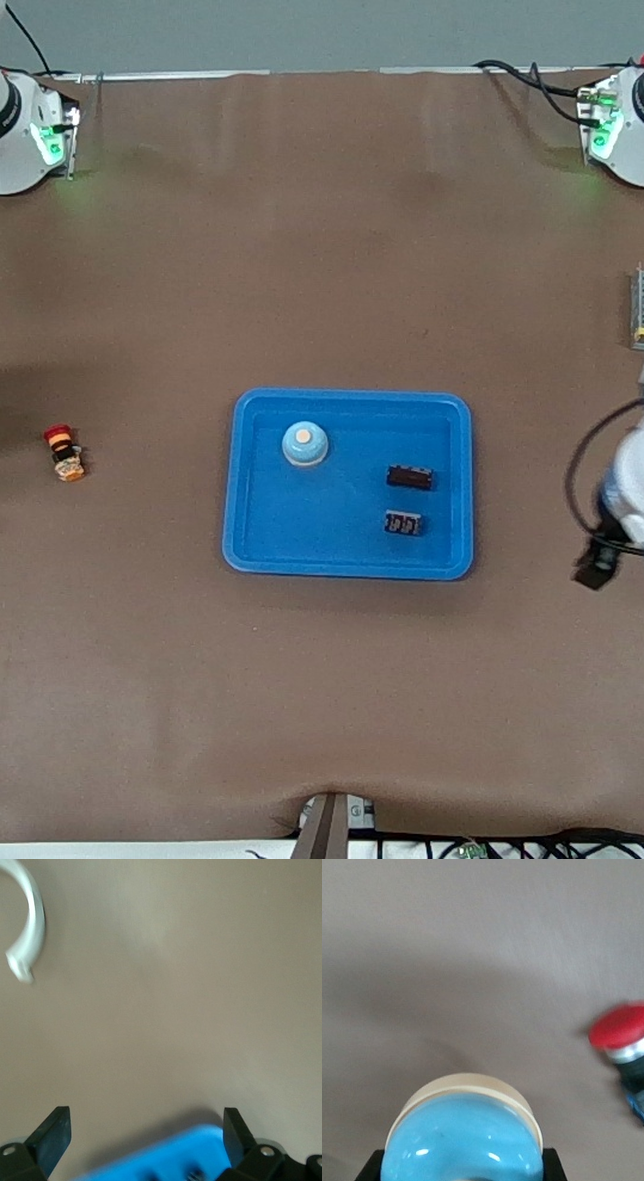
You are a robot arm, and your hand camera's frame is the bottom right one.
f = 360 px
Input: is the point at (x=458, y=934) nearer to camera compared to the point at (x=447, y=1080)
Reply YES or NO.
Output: NO
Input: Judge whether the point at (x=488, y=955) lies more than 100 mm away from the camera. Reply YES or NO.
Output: YES
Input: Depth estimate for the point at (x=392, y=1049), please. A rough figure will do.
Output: 220 mm
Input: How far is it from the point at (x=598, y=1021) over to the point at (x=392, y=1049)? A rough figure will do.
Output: 124 mm
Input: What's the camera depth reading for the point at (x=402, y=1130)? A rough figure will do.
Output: 122 mm
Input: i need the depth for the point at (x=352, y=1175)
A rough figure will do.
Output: 232 mm
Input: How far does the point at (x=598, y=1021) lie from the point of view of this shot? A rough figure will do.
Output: 213 mm
